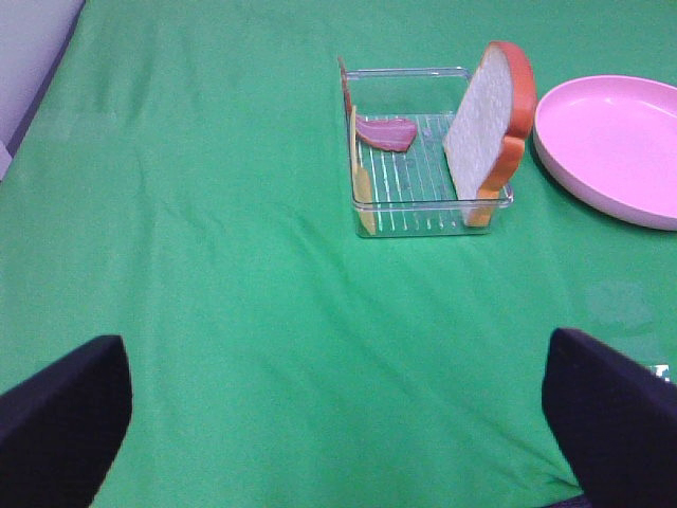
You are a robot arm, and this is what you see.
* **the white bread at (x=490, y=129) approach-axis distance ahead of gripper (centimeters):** 32
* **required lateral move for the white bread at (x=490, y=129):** right
